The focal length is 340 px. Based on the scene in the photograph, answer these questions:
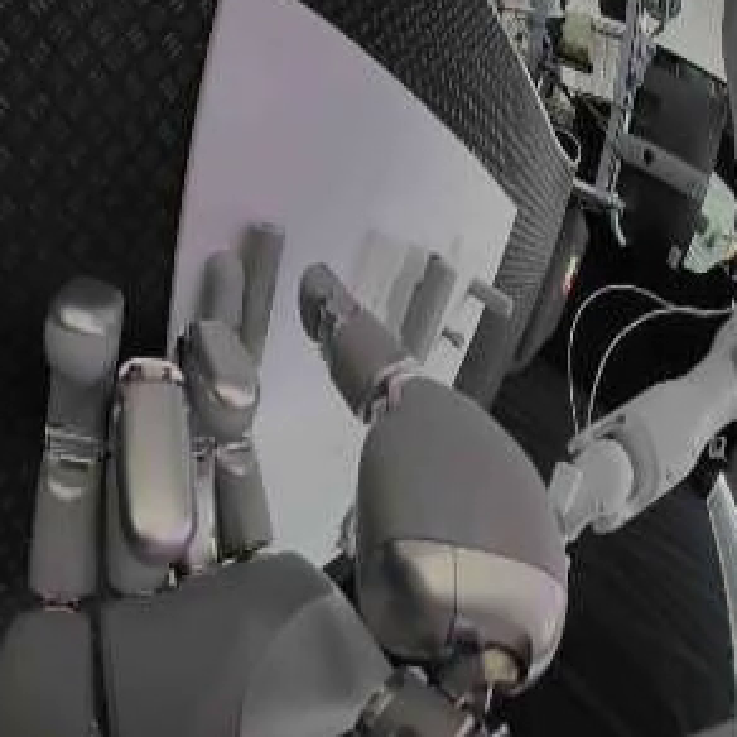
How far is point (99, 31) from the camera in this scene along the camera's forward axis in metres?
0.056

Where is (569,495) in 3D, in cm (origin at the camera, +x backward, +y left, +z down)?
(-36.5, -24.0, 11.6)

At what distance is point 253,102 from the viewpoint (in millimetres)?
102

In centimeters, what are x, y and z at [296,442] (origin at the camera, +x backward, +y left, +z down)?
(-20.8, 4.4, 3.8)

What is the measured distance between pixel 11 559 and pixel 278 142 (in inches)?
7.72

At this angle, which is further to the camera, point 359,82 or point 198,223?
point 359,82

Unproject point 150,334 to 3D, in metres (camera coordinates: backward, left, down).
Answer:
(-0.109, 0.082, -0.010)

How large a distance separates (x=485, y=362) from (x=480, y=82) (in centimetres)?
39.3

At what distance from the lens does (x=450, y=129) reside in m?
0.211

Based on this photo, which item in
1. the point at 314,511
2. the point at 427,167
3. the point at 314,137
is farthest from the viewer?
the point at 314,511

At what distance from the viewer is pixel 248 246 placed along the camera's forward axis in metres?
0.115

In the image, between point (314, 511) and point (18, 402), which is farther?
point (314, 511)

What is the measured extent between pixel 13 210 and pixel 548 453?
236.8 centimetres

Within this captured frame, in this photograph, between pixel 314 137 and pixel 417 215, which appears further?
pixel 417 215

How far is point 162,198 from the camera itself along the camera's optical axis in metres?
0.094

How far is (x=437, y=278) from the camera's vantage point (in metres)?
0.208

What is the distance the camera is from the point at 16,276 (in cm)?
6.3

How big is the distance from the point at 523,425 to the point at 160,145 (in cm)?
233.0

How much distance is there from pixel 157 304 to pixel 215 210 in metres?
0.036

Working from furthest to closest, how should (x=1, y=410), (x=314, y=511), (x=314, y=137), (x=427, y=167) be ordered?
1. (x=314, y=511)
2. (x=427, y=167)
3. (x=314, y=137)
4. (x=1, y=410)

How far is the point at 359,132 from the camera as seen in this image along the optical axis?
0.147 meters

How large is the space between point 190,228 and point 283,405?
0.099 meters

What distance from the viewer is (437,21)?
15.8 cm
